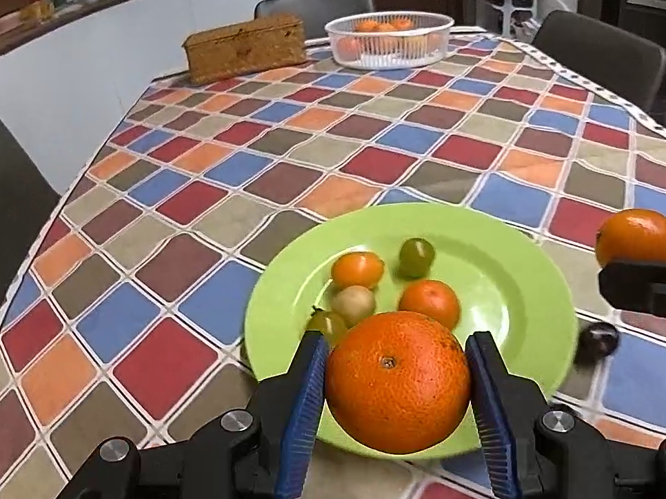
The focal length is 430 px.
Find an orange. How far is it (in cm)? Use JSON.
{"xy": [395, 376], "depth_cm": 9.9}
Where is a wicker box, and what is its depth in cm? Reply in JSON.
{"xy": [261, 43], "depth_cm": 75.9}
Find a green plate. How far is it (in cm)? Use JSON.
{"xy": [510, 289], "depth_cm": 29.0}
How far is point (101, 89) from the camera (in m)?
1.33
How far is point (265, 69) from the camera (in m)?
0.79
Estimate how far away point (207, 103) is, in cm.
66.3
